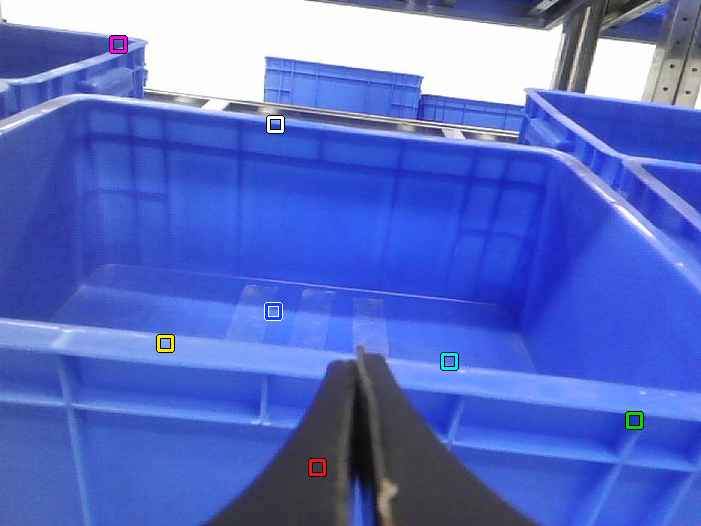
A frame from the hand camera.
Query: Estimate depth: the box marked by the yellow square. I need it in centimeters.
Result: Roughly 18.7 centimetres
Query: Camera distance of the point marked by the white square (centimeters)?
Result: Roughly 45.6 centimetres
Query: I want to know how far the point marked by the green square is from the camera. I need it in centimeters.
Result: Roughly 19.4 centimetres
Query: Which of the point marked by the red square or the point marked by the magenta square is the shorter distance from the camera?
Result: The point marked by the red square
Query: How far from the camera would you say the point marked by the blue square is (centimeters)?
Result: Roughly 48.6 centimetres
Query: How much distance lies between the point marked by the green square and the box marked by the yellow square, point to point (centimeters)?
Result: Roughly 16.7 centimetres
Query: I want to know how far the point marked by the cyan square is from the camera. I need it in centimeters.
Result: Roughly 45.2 centimetres
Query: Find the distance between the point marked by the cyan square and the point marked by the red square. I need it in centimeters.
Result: Roughly 39.4 centimetres
